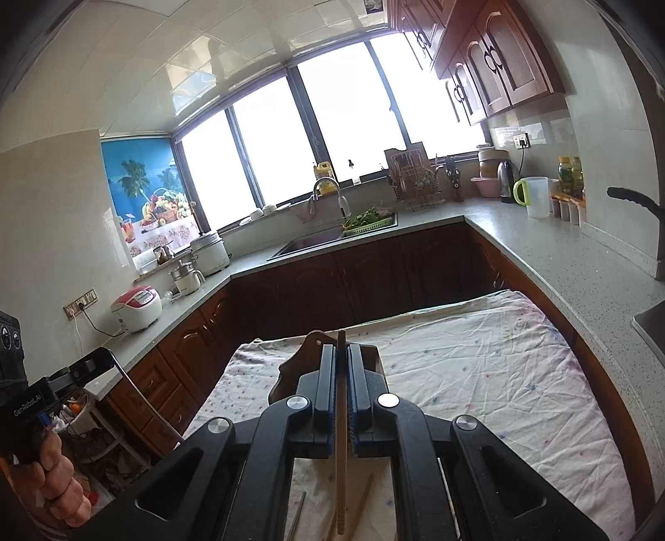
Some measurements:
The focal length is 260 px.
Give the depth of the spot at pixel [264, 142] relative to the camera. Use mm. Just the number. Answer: 1881
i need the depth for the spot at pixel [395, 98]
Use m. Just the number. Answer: 1.523
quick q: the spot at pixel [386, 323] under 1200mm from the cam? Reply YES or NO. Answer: YES
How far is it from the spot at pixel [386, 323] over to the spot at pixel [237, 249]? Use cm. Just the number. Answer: 188.5
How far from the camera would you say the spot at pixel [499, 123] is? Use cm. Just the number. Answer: 122.5
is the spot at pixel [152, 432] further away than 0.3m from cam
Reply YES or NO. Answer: YES
